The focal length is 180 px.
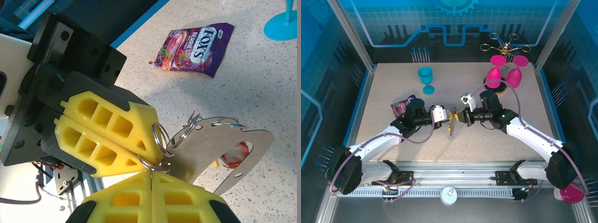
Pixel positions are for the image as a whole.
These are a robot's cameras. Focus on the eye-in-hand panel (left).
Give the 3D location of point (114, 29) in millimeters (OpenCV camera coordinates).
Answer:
(-125, -298, 647)

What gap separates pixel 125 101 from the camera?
0.100 m

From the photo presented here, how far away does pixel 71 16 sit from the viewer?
565 mm

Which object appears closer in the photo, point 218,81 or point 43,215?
point 218,81

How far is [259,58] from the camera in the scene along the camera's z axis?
0.331 m

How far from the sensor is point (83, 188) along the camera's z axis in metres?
0.387

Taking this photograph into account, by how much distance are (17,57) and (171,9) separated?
559 mm

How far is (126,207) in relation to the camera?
2.36 inches

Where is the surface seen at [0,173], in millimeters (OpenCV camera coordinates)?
(-491, 200, 593)

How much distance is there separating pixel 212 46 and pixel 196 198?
0.368 metres

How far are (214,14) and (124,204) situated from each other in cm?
50.5

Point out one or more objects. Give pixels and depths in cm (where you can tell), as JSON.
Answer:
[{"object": "flat metal tag", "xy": [218, 144], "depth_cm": 10.8}, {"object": "keyring", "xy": [160, 135]}]

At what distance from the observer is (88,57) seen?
13.1cm

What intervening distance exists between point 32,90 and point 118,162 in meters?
0.067

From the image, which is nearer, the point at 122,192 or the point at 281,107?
the point at 122,192

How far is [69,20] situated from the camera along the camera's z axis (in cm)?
11.5

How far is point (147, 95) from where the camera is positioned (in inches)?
16.89

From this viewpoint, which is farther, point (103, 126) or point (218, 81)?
point (218, 81)
